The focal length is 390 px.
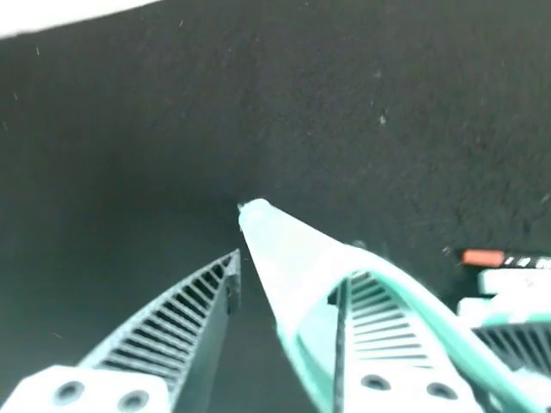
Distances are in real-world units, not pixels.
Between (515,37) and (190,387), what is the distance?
0.371 m

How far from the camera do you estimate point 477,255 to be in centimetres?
29.1

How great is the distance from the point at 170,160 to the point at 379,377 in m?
0.329

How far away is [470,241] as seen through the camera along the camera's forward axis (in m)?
0.299

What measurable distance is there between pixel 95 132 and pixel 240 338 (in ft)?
0.818

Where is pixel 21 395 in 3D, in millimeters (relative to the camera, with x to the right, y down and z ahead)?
(-44, 35, 69)

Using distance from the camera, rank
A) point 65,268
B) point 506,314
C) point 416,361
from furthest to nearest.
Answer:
1. point 65,268
2. point 506,314
3. point 416,361

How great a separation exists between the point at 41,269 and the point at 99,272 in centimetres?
6.3

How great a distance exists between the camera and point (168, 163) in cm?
37.6

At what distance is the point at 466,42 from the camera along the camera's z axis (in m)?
0.333

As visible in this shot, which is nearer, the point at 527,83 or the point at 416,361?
the point at 416,361

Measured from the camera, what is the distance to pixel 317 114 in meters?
0.351

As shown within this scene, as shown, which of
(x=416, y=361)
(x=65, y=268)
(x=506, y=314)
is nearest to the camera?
(x=416, y=361)

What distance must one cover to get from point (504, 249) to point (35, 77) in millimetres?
480

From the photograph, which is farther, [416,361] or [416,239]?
[416,239]

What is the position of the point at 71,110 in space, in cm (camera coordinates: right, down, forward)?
(-20.4, -9.5, 41.1)

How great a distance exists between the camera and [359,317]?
0.095 meters

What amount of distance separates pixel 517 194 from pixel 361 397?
0.288 metres

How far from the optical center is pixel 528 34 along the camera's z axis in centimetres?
32.2

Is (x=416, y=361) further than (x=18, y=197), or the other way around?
(x=18, y=197)

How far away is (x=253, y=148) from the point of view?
35.9 cm

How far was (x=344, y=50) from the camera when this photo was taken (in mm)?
357

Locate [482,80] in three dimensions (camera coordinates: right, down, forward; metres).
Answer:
(0.178, -0.100, 0.323)
